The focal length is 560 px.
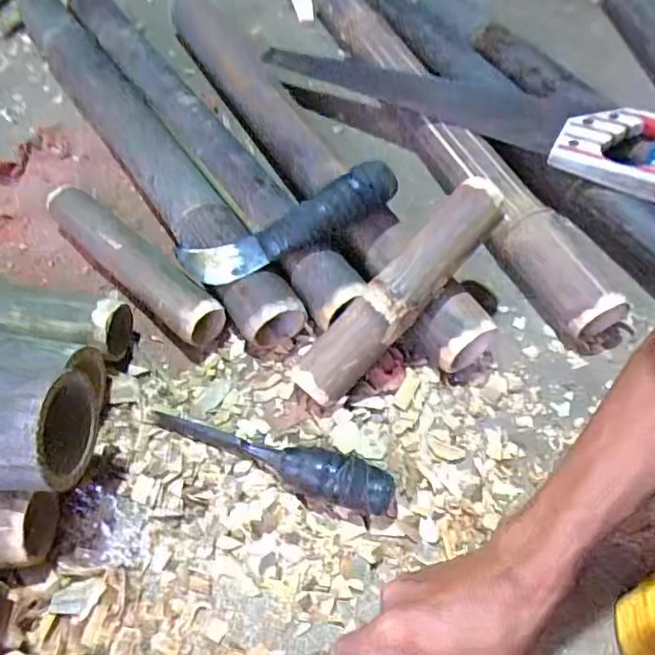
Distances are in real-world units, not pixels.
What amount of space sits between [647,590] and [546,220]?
323 millimetres

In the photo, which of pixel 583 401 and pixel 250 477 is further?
pixel 583 401

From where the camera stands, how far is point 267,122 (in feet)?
2.116

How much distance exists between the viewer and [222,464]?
0.443m

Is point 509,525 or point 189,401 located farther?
point 189,401

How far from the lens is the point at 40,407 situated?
0.325 metres

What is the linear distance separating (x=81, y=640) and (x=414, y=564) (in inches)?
9.34

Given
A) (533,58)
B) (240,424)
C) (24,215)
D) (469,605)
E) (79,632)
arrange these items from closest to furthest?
(469,605) → (79,632) → (240,424) → (24,215) → (533,58)

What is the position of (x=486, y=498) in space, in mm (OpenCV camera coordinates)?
(127, 136, 445)

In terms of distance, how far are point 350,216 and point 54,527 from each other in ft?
1.111

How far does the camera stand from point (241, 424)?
466mm

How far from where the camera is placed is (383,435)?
0.470 meters

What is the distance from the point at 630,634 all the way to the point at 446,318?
0.262m

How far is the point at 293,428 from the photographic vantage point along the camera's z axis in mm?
465

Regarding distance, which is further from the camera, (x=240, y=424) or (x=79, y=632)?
(x=240, y=424)

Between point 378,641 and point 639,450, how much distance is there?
0.580ft

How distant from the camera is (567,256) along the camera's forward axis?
51.7cm

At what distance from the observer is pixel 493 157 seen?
599mm

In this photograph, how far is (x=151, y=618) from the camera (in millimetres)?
388

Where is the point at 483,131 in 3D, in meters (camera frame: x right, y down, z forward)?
(0.171, -0.215, 0.612)

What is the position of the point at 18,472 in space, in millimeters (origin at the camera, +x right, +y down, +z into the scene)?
(-181, 85, 328)

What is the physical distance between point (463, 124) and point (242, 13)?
19.76 inches

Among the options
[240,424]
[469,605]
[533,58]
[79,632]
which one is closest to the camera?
[469,605]
